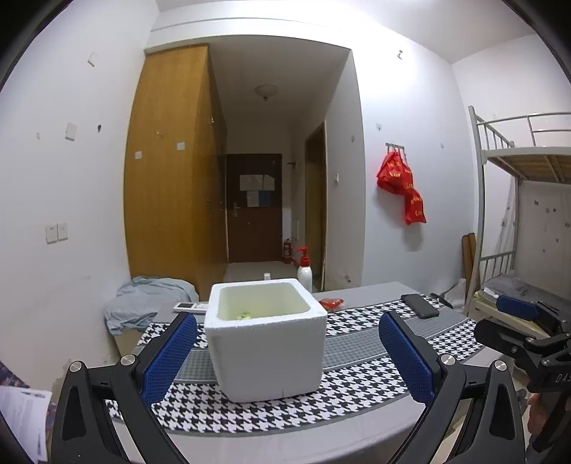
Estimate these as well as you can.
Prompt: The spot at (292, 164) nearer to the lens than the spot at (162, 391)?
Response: no

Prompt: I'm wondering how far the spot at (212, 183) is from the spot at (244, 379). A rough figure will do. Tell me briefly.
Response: Looks like 238 cm.

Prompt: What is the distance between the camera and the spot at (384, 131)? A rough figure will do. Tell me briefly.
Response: Roughly 149 cm from the viewpoint.

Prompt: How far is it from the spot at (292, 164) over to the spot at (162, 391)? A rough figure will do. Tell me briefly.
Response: Approximately 394 cm.

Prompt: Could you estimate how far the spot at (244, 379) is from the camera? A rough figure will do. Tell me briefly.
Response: 29 cm from the camera.

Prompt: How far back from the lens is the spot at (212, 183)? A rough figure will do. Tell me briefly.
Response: It's roughly 233 cm from the lens.

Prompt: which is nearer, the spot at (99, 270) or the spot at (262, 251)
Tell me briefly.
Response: The spot at (99, 270) is the nearer one.

